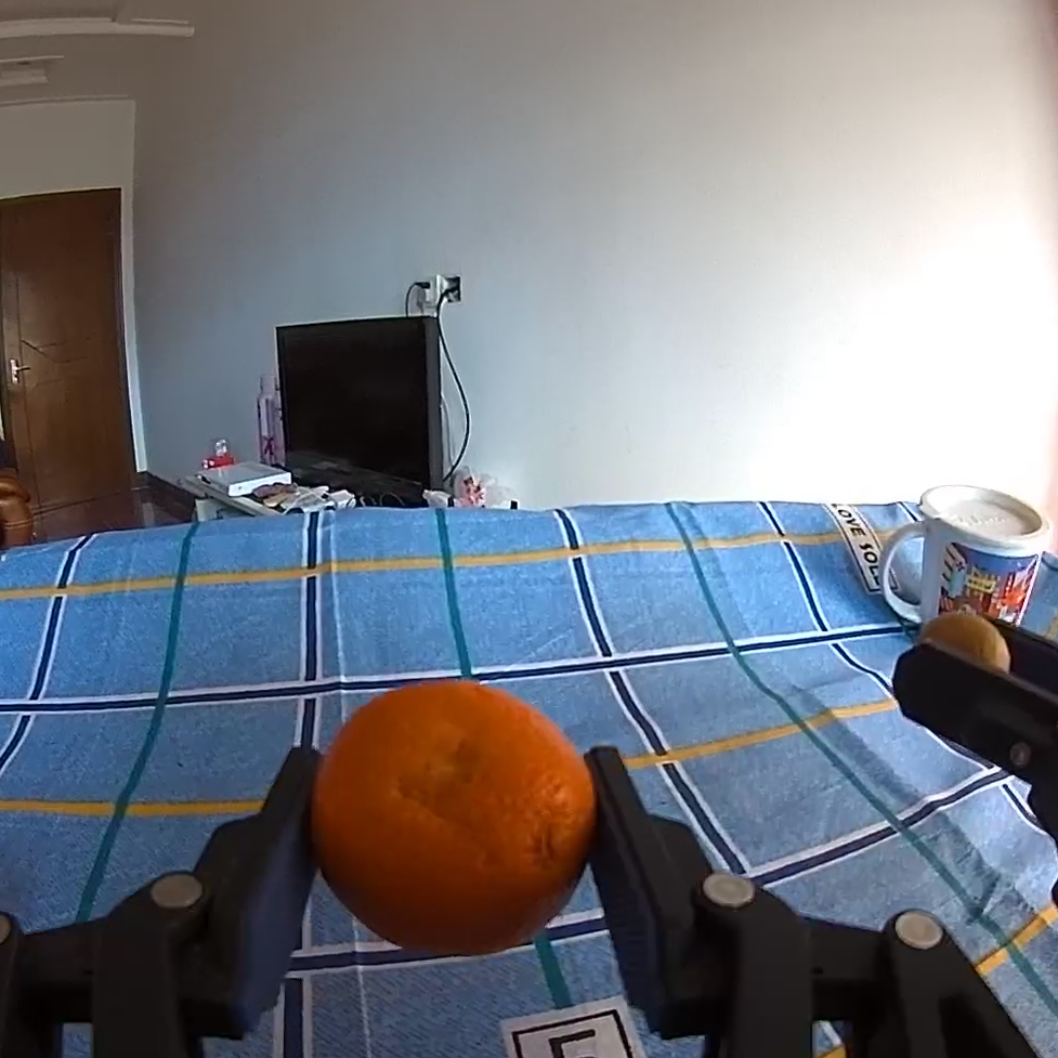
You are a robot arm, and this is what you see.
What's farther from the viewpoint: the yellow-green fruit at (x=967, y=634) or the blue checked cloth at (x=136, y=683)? the blue checked cloth
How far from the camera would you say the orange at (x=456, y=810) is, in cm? ~8.9 cm
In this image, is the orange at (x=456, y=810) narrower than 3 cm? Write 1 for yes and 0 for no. 0
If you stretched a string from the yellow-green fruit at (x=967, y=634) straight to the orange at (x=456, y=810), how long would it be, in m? ~0.122 m
